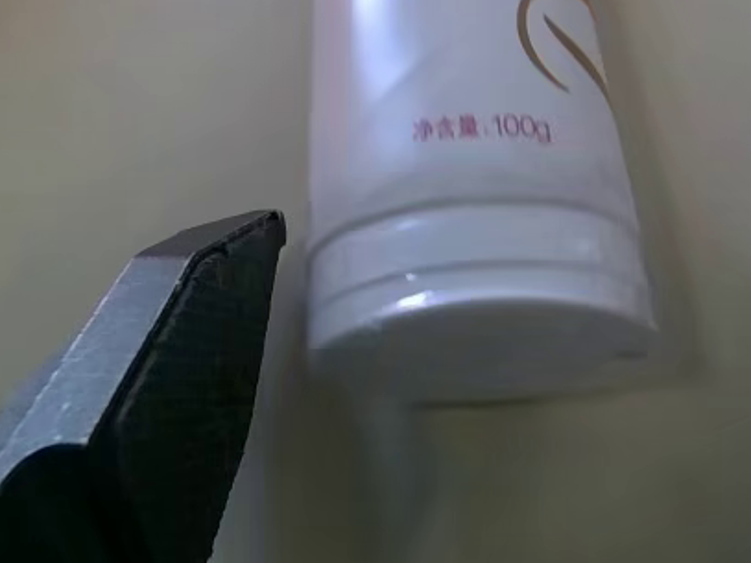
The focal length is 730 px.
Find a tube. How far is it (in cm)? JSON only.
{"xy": [467, 89], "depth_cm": 9.4}
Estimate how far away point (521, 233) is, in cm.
8.3
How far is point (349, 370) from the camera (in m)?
0.089
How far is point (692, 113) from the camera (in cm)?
12.3
